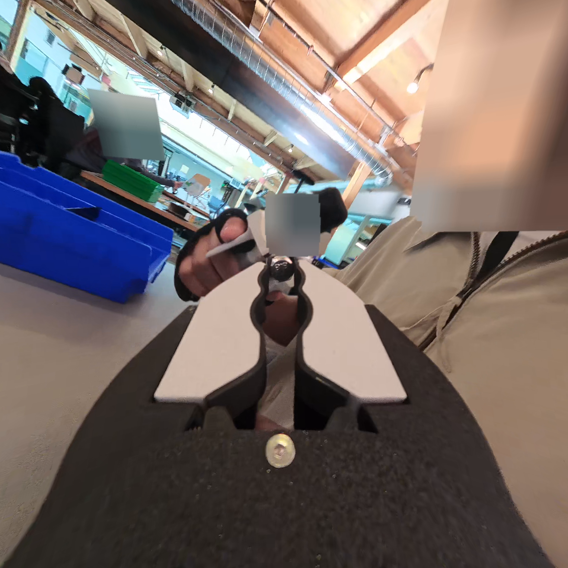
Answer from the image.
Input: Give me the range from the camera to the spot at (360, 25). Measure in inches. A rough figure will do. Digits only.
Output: 106
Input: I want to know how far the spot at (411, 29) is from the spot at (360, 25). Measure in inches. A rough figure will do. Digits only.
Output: 31
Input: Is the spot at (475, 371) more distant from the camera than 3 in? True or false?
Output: true
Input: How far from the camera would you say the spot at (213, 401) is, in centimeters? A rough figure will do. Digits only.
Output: 6
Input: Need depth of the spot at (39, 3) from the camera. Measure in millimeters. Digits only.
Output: 4582
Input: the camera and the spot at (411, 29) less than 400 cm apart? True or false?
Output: true
